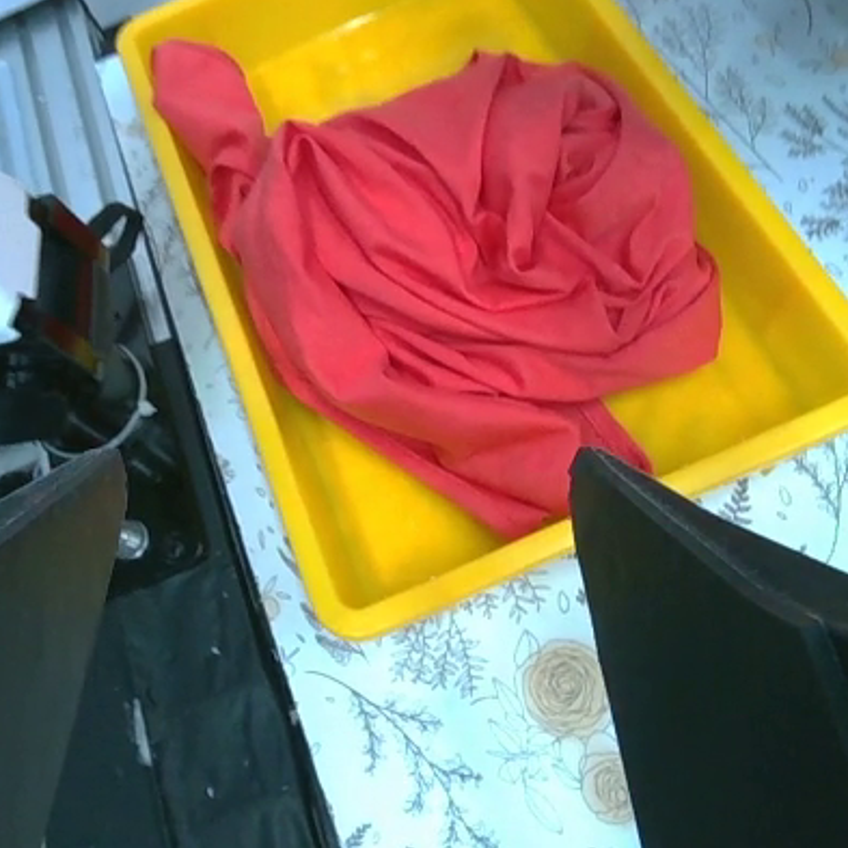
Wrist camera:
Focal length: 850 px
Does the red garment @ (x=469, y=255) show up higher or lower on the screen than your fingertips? higher
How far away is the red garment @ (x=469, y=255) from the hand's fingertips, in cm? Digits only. 24.7
